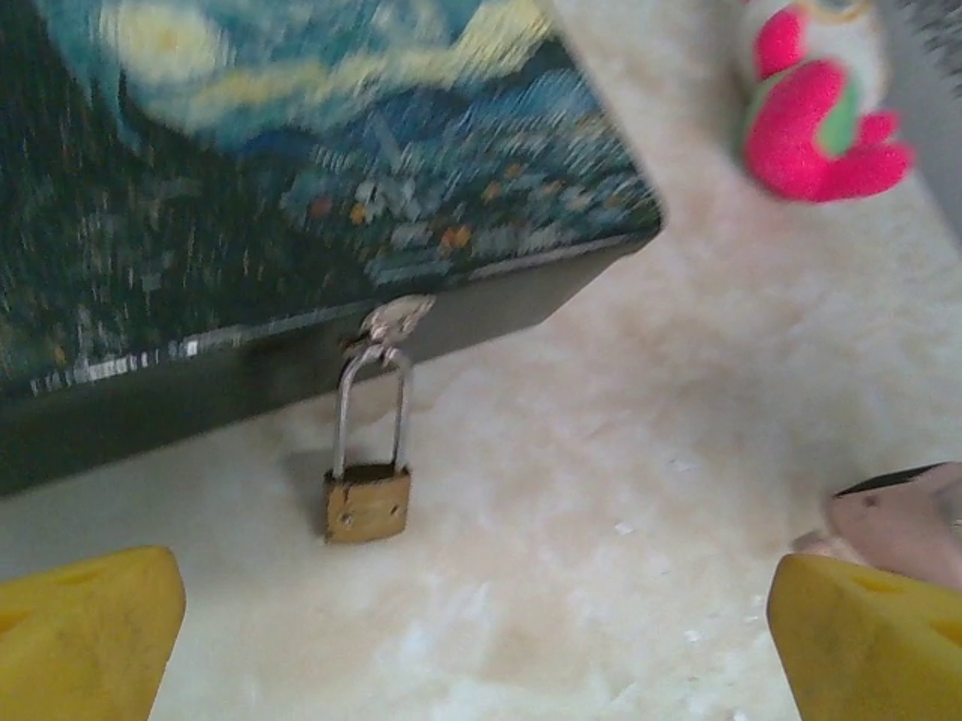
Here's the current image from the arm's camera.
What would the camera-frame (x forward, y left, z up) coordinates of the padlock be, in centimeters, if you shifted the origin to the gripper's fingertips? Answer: 10.7, 3.6, -1.0
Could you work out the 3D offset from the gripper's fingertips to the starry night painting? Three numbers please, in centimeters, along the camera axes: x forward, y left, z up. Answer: 6.0, 6.6, 8.6
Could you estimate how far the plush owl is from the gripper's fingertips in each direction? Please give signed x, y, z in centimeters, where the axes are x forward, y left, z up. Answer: 28.9, -22.6, 18.6
